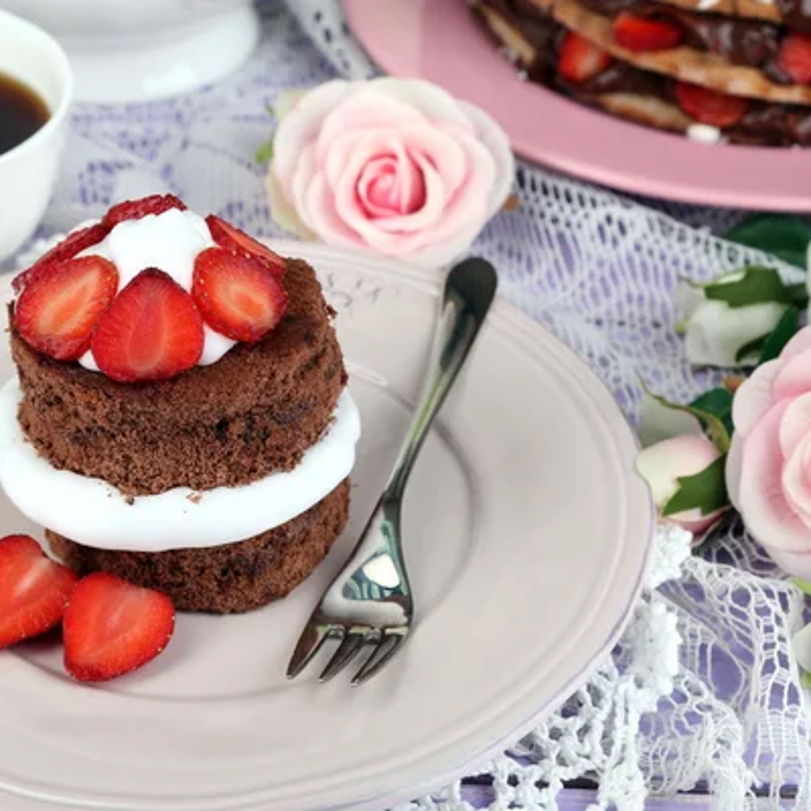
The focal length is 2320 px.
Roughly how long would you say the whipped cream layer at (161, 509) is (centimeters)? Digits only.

8.7

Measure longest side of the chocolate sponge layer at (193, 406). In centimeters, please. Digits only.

8.4

